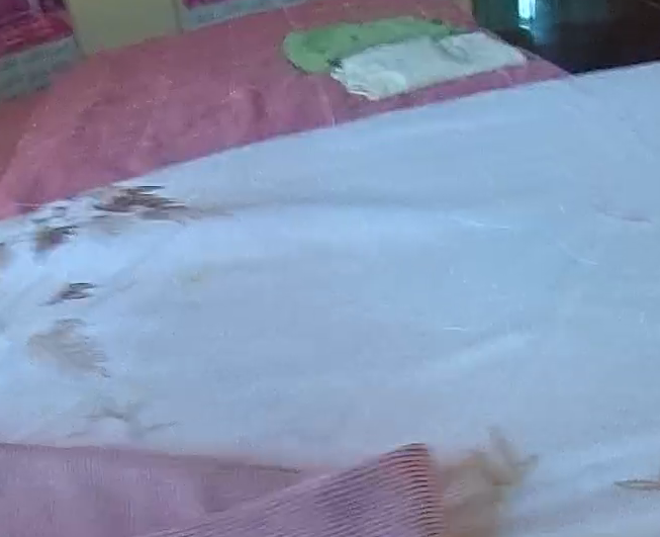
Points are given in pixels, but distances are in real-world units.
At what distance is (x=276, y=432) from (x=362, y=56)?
119.1 centimetres

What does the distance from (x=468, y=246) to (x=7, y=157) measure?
1.38 metres

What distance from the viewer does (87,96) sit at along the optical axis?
1503mm

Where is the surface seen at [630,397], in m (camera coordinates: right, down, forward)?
(0.091, 0.038, 0.214)

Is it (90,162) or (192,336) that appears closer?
(192,336)

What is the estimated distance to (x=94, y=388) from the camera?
26.7cm

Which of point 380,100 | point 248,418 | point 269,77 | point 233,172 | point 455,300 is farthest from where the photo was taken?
point 269,77

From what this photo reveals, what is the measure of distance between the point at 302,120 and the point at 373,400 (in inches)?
36.86

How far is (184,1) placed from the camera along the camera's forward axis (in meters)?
2.30

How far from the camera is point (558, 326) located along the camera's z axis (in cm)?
24.7

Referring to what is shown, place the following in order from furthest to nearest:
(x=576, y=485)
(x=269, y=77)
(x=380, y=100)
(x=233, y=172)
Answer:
(x=269, y=77) > (x=380, y=100) > (x=233, y=172) > (x=576, y=485)

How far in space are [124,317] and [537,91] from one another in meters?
0.27

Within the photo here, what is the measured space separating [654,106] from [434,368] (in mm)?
238

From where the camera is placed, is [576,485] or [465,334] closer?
[576,485]

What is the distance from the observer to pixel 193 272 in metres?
0.32

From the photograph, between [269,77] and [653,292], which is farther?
[269,77]

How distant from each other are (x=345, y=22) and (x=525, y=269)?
144.2cm

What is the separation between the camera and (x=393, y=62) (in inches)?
49.77

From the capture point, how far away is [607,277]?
0.870 feet

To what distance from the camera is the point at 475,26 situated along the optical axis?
151.9 cm

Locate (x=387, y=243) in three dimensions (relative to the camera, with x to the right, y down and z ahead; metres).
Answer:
(0.023, -0.010, 0.309)

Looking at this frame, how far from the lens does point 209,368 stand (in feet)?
0.86

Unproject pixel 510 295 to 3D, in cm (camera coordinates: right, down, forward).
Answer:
(6.5, 0.9, 26.6)
